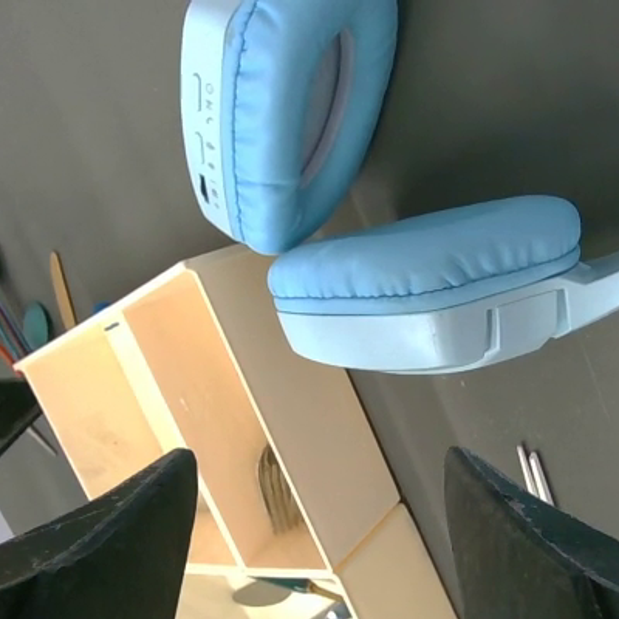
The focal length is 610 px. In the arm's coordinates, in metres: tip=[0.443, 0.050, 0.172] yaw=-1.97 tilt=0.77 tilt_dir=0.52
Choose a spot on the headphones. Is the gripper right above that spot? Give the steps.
Headphones: pixel (427, 287)
Where the gripper would land: (439, 374)
Error right in the image ≈ -0.005 m
Error up in the image ≈ 0.029 m
Image right, in the arm's axes = (cos(yaw), sin(yaw)) = (cos(-1.97), sin(-1.97)) = (-0.389, -0.921)
Image up, in the arm's axes = (-sin(yaw), cos(yaw)) = (0.921, -0.389)
Move = error right · image right + error up · image up = -0.005 · (-0.389, -0.921) + 0.029 · (0.921, -0.389) = (0.029, -0.007) m
Goal = tip + move = (0.443, 0.050) + (0.029, -0.007) = (0.472, 0.043) m
Distance to move = √(0.029² + (-0.007)²) = 0.030 m
Lined up (within 0.02 m)? 0.030 ≥ 0.02, so no
